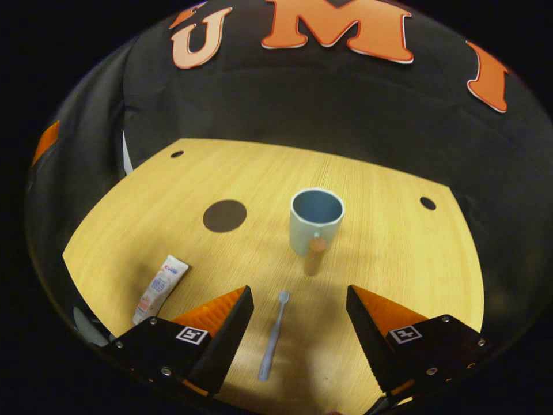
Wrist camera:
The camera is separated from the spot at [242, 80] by 40.7 cm.
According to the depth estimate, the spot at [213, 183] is 43.9 cm from the camera.
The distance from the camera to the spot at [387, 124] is 36.4 cm.
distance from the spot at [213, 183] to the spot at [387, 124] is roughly 47.3 cm
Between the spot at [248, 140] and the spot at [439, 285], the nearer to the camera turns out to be the spot at [439, 285].
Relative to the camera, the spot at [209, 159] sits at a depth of 53.4 cm.
